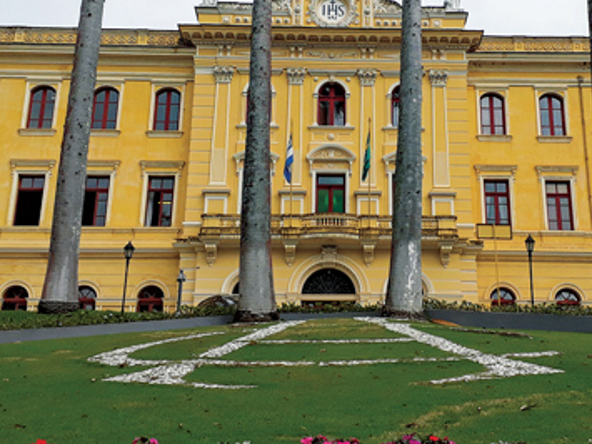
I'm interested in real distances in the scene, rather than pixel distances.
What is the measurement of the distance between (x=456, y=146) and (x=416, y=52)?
12.6 meters

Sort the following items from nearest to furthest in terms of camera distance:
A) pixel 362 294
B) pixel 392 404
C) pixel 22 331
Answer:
pixel 392 404
pixel 22 331
pixel 362 294

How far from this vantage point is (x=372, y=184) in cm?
3130

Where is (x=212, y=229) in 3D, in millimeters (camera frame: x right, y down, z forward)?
(-3046, 262, 30076)

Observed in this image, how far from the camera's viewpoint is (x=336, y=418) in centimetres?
867

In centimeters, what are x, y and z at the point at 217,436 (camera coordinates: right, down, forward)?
(-75, 210, 804)

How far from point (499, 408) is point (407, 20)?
13.5m

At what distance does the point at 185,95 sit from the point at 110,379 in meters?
23.7

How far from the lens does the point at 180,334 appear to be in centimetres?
1696

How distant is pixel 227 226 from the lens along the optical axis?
30300 mm

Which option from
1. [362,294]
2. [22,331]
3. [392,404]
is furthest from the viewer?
[362,294]

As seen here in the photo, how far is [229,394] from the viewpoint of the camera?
33.3 feet

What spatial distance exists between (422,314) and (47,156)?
20.2 meters

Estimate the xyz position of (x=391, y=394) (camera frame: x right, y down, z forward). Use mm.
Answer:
(1172, 2109, 9797)

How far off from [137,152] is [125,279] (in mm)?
6259

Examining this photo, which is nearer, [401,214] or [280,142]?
[401,214]

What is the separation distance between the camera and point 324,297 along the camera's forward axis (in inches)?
1185

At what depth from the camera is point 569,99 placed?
1308 inches

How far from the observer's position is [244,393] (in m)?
10.2

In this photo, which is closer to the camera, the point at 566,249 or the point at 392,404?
the point at 392,404

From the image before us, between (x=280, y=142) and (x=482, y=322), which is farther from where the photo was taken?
(x=280, y=142)

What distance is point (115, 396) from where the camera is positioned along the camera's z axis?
10.3 meters

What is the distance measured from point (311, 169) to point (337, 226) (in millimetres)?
3261
